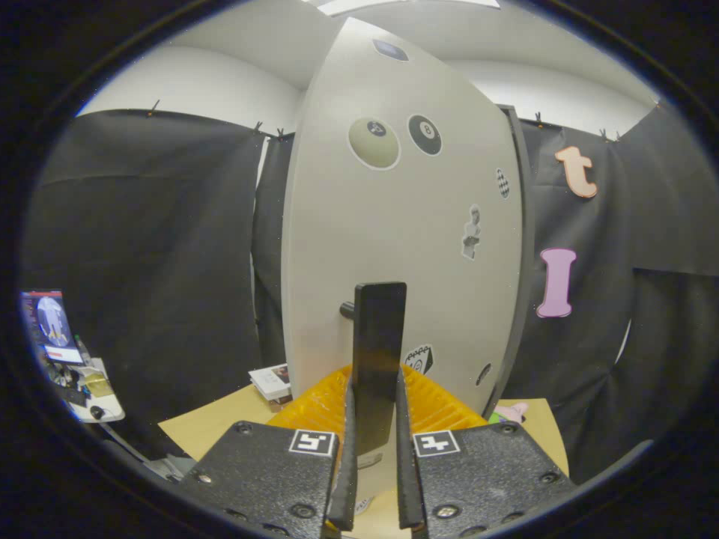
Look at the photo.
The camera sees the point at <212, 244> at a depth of 99.0 centimetres.
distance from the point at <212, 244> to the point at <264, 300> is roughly 40.8 centimetres
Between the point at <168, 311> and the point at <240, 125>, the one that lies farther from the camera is the point at <240, 125>.
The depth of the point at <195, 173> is 86.3 centimetres.
